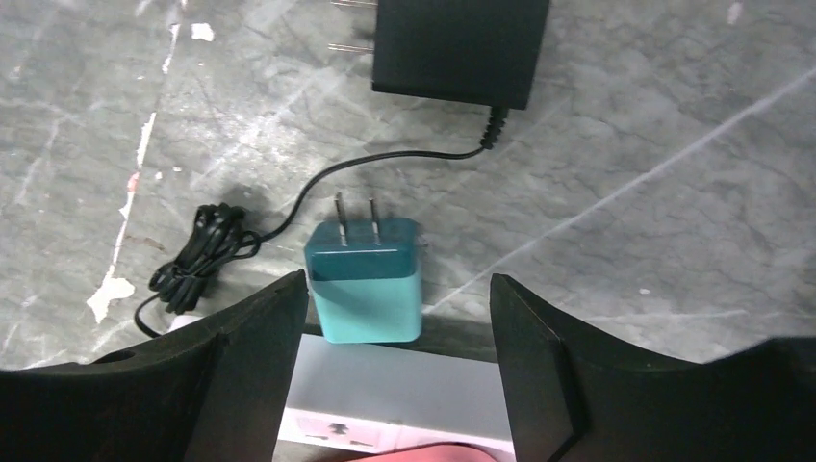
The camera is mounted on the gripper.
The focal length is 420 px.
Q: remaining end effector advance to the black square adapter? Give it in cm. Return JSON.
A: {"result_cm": 3.4}
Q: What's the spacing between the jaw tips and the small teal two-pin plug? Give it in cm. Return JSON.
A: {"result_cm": 1.4}
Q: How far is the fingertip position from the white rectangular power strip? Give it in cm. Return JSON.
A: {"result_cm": 4.9}
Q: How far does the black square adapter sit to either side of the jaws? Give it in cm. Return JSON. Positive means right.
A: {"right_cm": 1.9}
